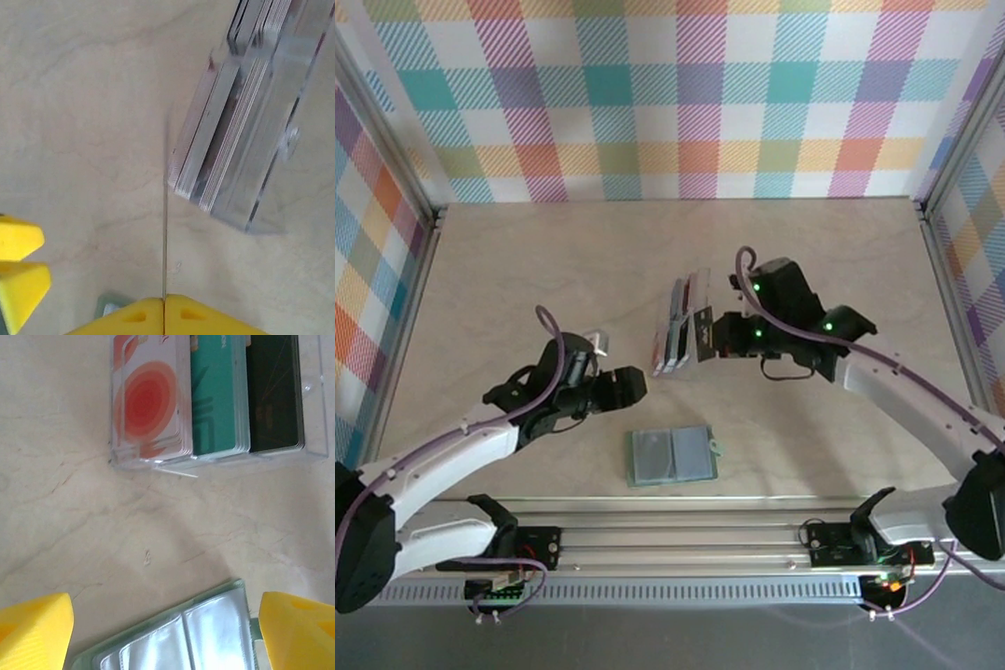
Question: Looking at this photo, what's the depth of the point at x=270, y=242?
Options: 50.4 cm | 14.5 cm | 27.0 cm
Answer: 27.0 cm

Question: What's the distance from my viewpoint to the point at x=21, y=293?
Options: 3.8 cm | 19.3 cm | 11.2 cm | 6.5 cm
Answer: 19.3 cm

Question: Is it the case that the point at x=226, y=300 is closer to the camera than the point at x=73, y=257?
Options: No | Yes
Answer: Yes

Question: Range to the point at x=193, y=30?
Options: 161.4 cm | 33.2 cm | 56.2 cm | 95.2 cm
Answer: 33.2 cm

